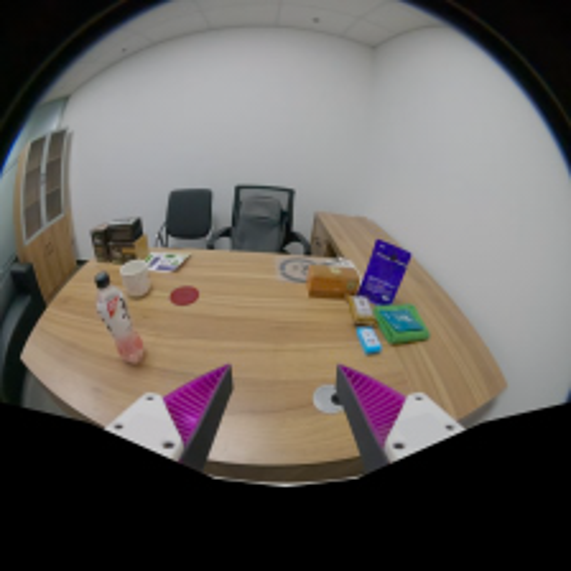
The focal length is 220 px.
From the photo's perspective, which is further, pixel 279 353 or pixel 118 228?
pixel 118 228

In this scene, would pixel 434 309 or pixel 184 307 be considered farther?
pixel 434 309

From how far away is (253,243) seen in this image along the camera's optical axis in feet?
4.556

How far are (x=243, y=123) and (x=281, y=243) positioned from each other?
3.574 ft

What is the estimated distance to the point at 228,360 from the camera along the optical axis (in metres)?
0.442

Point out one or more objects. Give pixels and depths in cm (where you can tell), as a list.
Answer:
- wooden table (243, 345): 48.4 cm
- clear water bottle (118, 322)
- blue-purple box (386, 268): 63.3 cm
- red cup (138, 279): 52.5 cm
- brown box (332, 281): 64.2 cm
- small round grey disc (325, 396): 39.2 cm

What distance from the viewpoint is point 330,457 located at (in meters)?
0.281

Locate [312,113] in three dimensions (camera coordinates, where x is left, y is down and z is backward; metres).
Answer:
(-0.218, -1.415, -1.424)

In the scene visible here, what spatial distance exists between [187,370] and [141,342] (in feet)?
0.392

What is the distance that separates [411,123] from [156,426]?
1.612m

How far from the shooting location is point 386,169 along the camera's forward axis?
4.396ft

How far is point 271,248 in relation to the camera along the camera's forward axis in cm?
140.1

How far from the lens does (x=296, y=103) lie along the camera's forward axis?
1365mm

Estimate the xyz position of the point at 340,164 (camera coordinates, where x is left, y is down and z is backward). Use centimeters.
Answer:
(-46.9, -103.7, -168.3)

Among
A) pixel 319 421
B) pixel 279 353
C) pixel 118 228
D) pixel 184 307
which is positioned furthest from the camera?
pixel 118 228

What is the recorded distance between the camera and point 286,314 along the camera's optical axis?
591 mm

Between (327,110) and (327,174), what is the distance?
600mm

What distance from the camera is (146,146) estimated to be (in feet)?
4.566
